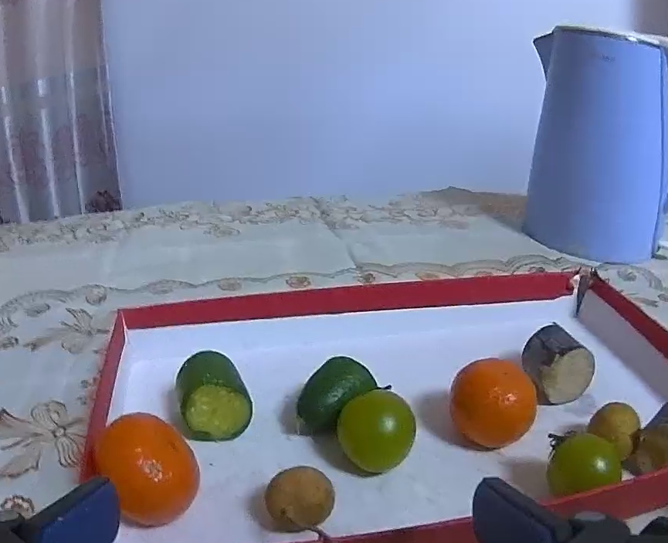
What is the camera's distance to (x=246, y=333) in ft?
1.112

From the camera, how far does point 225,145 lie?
124.2cm

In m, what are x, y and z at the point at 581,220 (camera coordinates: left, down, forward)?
(-0.243, -0.055, 0.528)

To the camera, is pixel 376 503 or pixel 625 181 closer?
pixel 376 503

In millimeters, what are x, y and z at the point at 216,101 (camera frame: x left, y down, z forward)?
(251, -377, 1208)

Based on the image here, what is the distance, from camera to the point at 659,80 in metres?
0.480

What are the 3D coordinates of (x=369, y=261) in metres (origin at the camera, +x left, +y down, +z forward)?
(-0.030, -0.009, 0.492)

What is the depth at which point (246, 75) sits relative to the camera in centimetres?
117.7

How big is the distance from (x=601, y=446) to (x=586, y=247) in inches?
14.04

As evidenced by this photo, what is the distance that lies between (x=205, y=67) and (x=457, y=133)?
1.816 feet

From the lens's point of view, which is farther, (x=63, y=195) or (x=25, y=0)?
(x=63, y=195)

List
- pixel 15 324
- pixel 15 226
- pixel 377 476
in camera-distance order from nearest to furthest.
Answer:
pixel 377 476 < pixel 15 324 < pixel 15 226

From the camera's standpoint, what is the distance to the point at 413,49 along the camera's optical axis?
108.8cm

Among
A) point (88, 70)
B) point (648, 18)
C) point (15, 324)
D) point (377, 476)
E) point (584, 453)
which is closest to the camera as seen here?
point (584, 453)

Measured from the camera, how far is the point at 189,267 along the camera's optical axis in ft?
1.556

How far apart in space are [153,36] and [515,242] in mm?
989

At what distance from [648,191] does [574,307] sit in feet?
0.701

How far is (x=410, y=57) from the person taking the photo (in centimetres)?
109.7

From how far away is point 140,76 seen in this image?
3.997 ft

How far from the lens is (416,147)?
3.817 feet

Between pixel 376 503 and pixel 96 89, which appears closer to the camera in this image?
pixel 376 503

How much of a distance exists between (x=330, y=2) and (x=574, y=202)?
76.9cm

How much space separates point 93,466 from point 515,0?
110.0 centimetres
